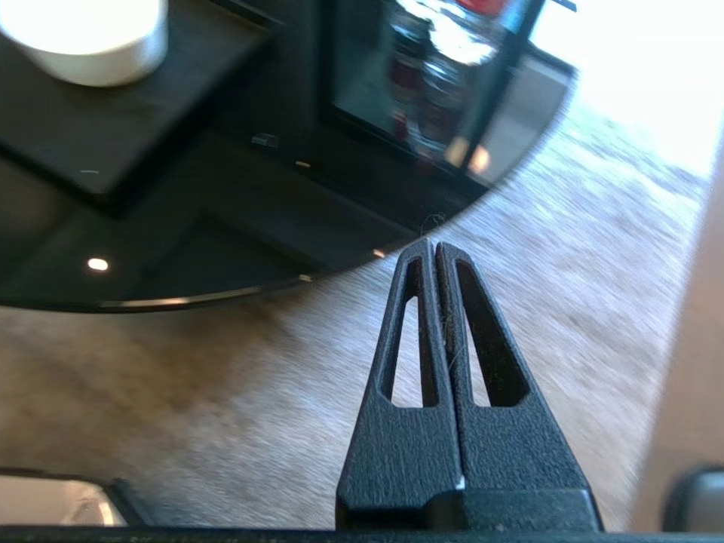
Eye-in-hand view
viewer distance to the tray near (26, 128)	0.41 meters.
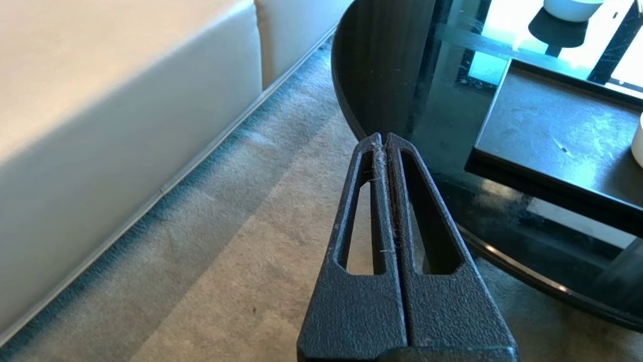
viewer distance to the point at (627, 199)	0.47 meters.
